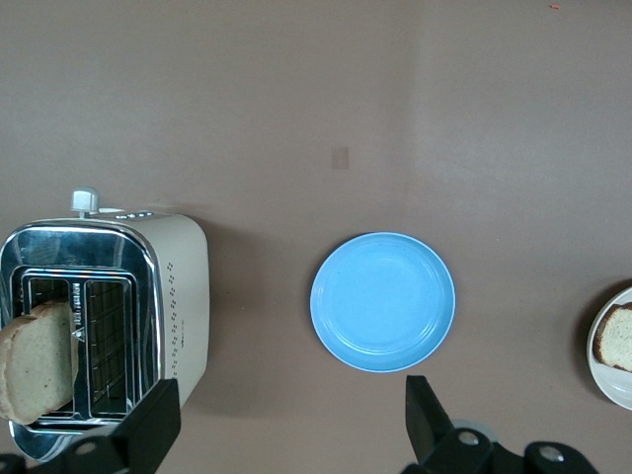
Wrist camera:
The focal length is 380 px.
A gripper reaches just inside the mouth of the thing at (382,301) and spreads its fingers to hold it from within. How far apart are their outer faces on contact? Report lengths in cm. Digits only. 18.6
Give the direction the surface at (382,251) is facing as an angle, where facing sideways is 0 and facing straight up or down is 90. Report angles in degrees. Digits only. 77
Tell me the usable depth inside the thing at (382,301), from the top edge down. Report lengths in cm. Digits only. 1.5
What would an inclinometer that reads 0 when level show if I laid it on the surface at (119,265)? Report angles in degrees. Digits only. 4
